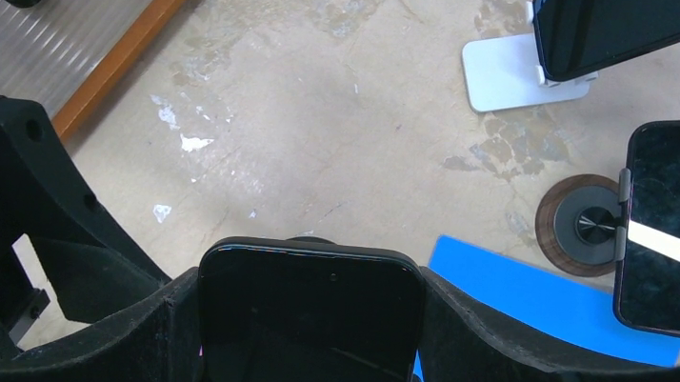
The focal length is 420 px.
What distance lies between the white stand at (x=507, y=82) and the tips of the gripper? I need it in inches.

12.8

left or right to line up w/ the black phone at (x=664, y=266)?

right

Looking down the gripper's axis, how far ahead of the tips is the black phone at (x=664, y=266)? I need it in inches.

3.1

